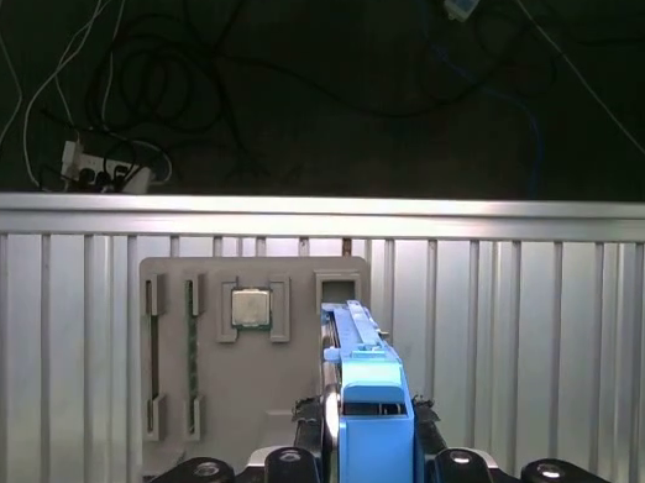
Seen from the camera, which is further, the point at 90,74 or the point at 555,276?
the point at 90,74

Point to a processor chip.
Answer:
(252, 306)

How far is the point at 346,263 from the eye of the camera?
44.6 cm

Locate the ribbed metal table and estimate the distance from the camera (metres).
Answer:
(552, 339), 0.454 metres

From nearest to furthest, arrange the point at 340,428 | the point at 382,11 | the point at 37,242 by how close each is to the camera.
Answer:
the point at 340,428 < the point at 37,242 < the point at 382,11

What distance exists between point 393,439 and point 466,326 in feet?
1.125

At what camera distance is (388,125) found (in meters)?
1.278

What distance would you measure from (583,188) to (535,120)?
223 mm

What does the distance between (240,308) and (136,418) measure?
14.6 cm

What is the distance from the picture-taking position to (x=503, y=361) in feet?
1.490

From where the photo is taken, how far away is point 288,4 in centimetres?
126.5

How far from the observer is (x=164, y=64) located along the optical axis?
1274 millimetres

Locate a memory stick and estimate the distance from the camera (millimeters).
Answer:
(192, 352), 429 millimeters

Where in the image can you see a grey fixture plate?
[307, 376]

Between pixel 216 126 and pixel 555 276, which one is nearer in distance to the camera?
pixel 555 276

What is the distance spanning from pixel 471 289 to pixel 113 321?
333mm

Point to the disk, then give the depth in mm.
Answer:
(370,431), 132 mm

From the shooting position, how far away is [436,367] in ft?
1.488

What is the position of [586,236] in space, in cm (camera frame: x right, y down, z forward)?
(24.8, -0.5, 45.3)

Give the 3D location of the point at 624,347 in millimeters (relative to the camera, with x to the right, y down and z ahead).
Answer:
(287, 101, 455)

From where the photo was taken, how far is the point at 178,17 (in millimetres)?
1271

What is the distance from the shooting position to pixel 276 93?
1.273 meters
